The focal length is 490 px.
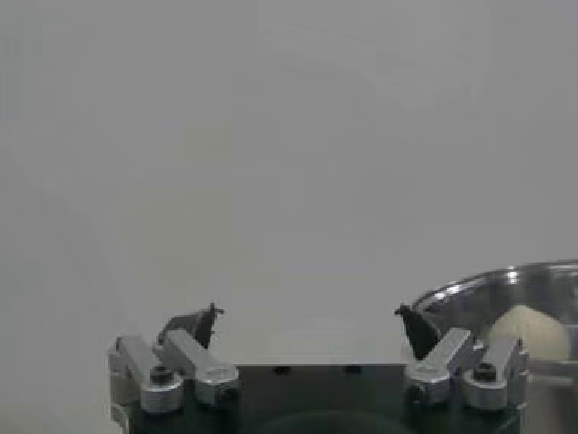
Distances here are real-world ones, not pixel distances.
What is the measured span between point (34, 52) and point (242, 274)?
0.404 metres

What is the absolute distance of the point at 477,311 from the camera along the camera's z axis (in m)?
0.530

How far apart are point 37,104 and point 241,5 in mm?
300

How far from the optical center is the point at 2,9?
0.614m

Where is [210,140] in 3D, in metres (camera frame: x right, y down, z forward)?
(-0.107, -0.104, 0.660)

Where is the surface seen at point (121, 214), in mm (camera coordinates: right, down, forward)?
(-231, -3, 669)

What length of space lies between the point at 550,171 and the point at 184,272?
0.545 m

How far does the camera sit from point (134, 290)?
68.6 centimetres

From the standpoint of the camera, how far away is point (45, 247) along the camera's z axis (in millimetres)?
669

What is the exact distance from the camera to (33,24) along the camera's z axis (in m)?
0.619

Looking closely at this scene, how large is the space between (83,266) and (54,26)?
12.67 inches

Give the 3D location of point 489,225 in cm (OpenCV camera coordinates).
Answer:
(28.9, 1.1, 70.8)

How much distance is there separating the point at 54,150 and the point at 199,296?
0.280 m

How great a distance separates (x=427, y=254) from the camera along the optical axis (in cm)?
70.6

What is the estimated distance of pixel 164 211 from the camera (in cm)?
67.2

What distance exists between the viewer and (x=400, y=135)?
67.7cm

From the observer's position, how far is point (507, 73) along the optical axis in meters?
0.679

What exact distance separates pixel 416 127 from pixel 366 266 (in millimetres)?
208
